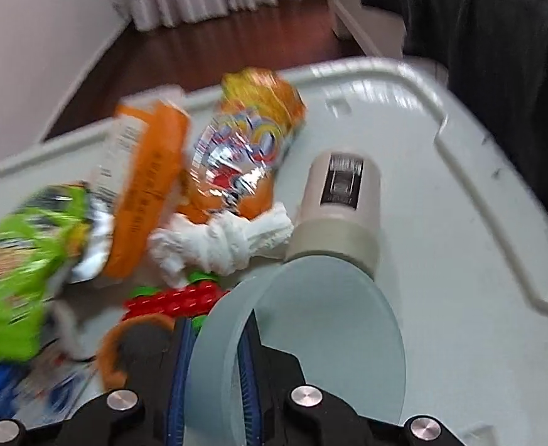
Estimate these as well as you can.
Measured from the camera, pixel 386,188 is 264 millimetres away.
In camera coordinates, pixel 208,139 has a depth of 267 millimetres.
A straight line from pixel 386,188 to pixel 310,48 would be 1179 millimetres long.
The image puts pixel 310,48 at a depth of 1280 millimetres.
